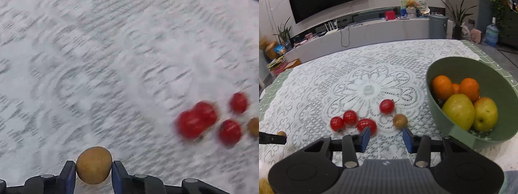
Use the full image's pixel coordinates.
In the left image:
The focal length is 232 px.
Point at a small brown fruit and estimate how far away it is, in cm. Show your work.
Location: (94, 164)
Edges: (88, 184), (99, 146)
Size in pixels = √((99 − 88)² + (184 − 146)²) = 40 px
True size ≈ 2.7 cm
Depth = focal length × true size / size in pixels = 232 × 2.7 / 40 = 15.7 cm
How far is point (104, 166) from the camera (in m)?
0.147
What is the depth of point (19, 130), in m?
0.212
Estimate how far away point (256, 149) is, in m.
0.263
